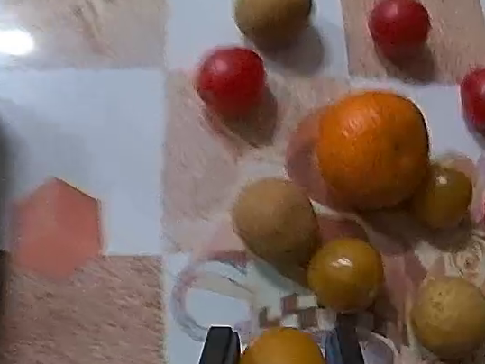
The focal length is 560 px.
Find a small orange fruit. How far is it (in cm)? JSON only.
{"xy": [370, 149], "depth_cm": 15.9}
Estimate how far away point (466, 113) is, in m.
0.205
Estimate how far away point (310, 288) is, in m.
0.176
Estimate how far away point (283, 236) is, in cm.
15.9
